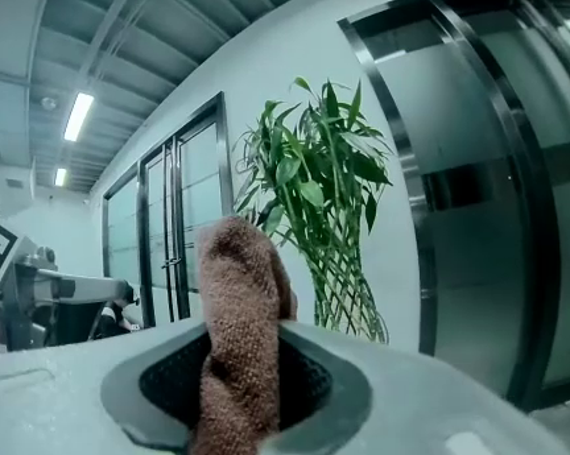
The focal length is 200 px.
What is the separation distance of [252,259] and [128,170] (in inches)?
136.15

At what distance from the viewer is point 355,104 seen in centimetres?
61.8

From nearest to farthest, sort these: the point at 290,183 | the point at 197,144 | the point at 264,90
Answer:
the point at 290,183 < the point at 264,90 < the point at 197,144

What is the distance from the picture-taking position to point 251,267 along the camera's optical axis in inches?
3.45

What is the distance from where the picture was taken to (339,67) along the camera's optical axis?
1069 millimetres

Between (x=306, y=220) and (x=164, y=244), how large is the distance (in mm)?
1833

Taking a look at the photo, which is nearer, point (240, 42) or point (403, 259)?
point (403, 259)

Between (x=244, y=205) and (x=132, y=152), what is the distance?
117.76 inches

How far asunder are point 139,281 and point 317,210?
102.22 inches

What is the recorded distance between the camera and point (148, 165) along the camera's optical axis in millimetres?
2249

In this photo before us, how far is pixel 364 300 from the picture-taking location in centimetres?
67.1

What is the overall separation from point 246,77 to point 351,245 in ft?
5.293

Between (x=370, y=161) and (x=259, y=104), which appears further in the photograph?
(x=259, y=104)

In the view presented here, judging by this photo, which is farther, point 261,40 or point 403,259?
point 261,40

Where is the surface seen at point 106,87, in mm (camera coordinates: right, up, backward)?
(-2168, 1794, -1527)

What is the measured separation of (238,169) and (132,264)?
2362mm

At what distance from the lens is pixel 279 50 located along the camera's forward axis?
1.271 meters

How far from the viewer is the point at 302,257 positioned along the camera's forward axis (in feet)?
3.977

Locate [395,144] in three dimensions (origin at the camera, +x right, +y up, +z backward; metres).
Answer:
(0.578, 0.412, -0.949)

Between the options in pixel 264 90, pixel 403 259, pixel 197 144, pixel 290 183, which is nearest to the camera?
pixel 290 183

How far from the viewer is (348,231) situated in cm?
70.1

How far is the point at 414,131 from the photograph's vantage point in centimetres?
93.4

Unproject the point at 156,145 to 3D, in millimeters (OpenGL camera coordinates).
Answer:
(-1576, 1034, -2029)
